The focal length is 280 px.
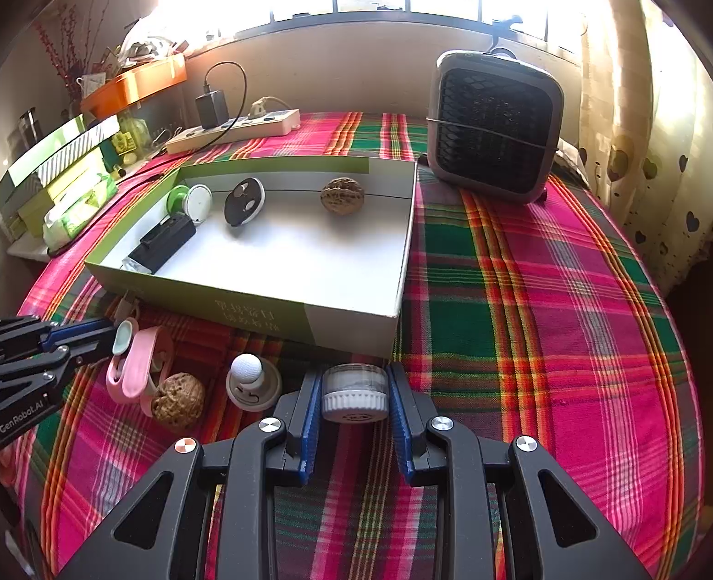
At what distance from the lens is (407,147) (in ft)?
1.04

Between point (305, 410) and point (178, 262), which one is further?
point (178, 262)

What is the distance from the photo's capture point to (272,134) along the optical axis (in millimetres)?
369

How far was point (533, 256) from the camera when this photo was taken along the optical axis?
0.595 feet

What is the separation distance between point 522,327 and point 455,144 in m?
0.16

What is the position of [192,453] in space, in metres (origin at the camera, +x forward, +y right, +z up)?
(0.059, -0.045, -0.045)

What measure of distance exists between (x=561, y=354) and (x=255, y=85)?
2.243ft

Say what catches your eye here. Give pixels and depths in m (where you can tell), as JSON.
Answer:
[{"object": "white lid", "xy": [354, 393], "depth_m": 0.097}, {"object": "round knob", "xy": [251, 377], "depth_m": 0.098}, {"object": "curtain", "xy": [651, 129]}, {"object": "grey fan heater", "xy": [494, 125], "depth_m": 0.180}]

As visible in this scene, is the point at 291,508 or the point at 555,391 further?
the point at 555,391

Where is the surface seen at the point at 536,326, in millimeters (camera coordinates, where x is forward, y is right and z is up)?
(141, 106, -21)

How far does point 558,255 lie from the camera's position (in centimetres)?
18.2

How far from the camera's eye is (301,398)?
0.09 meters

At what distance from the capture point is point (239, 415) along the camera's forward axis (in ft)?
0.38

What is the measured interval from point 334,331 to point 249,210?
12.9cm

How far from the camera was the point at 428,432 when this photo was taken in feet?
0.24

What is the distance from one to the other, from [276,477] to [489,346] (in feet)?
0.39

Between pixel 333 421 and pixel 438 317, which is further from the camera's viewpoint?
pixel 438 317

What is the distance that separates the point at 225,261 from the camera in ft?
0.60
